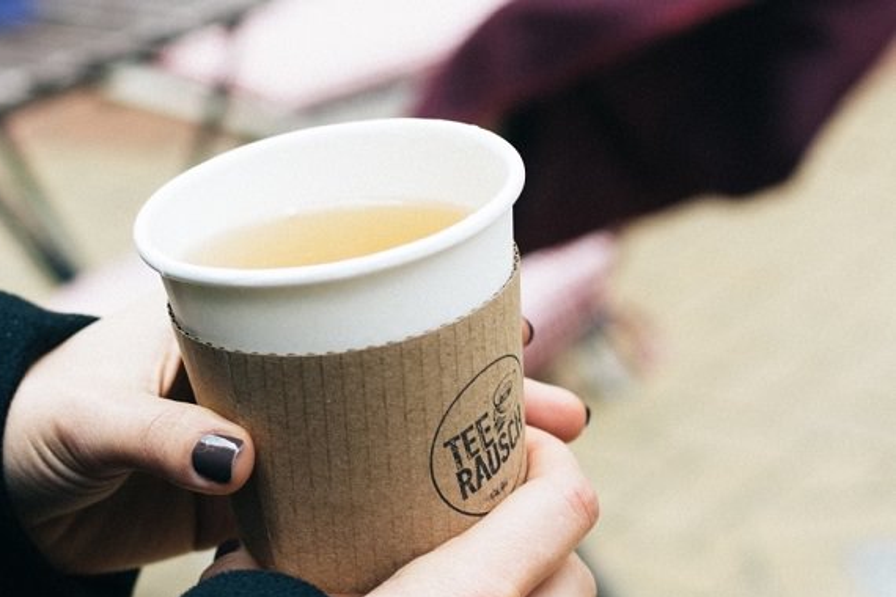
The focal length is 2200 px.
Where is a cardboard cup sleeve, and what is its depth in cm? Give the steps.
Pixel: (371, 443)
Edges: (233, 500), (519, 390)
Apparent size = sqrt((519 - 233)**2 + (500 - 390)**2) = 306 px
Real size ~ 6.4 cm
Depth = focal length * real size / apparent size = 2200 * 6.4 / 306 = 46.0 cm
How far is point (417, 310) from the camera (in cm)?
44.1
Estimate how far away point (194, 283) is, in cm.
44.2
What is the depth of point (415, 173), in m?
0.50
